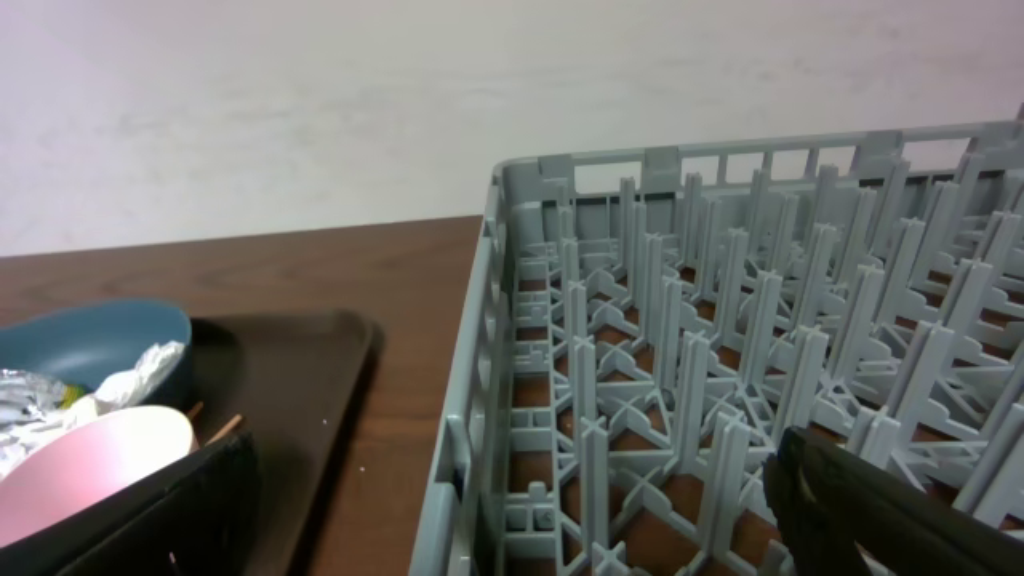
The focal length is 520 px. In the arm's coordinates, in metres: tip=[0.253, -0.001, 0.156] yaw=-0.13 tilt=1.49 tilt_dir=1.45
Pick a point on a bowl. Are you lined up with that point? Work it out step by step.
Bowl: at (136, 439)
Where the gripper would land if lowered straight down: below the image
Offset right in the image ≈ -0.182 m
Offset up in the image ≈ 0.106 m
Image right, in the arm's axes = (cos(yaw), sin(yaw)) = (cos(-0.13), sin(-0.13)) = (0.992, -0.130)
Image up, in the arm's axes = (-sin(yaw), cos(yaw)) = (0.130, 0.992)
Move = offset right × image right + offset up × image up = -0.182 × (0.992, -0.130) + 0.106 × (0.130, 0.992) = (-0.167, 0.129) m
New position = tip + move = (0.253, -0.001) + (-0.167, 0.129) = (0.086, 0.128) m
Length of the move = √((-0.167)² + 0.129²) = 0.211 m
Lined up (within 0.02 m)? 0.211 ≥ 0.02, so no
